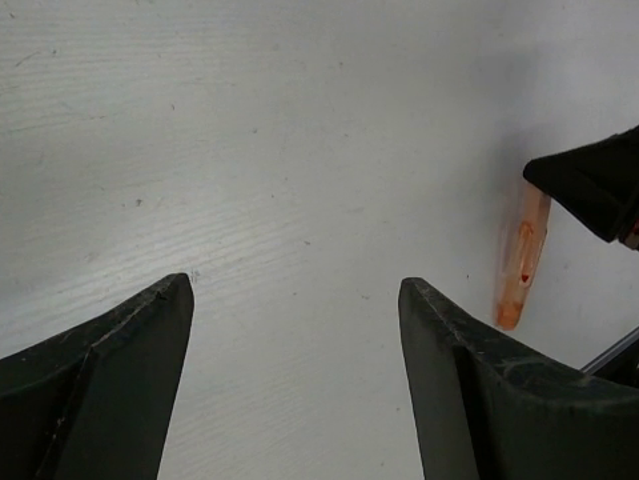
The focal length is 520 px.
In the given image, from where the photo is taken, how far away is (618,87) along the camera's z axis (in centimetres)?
45.4

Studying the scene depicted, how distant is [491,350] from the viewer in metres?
0.091

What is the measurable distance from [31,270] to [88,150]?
2.17 inches

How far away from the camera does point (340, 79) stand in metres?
0.287

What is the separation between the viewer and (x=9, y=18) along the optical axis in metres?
0.196

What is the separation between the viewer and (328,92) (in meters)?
0.284

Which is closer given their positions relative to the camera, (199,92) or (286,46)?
(199,92)

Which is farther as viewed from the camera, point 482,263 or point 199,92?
point 482,263

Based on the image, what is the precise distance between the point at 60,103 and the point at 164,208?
2.45 inches

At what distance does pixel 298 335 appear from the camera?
296mm

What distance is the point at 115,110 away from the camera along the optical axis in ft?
0.731

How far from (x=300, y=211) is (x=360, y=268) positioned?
0.056 m

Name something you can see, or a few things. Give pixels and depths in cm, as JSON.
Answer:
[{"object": "marker", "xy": [522, 258], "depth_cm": 37.6}]

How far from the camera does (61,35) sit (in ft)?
0.679

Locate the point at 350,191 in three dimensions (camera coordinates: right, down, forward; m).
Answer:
(0.018, -0.028, 0.302)

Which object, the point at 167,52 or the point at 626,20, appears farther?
the point at 626,20

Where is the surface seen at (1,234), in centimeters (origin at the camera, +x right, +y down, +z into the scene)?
(-12.7, -0.2, 20.5)

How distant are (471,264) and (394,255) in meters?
0.076
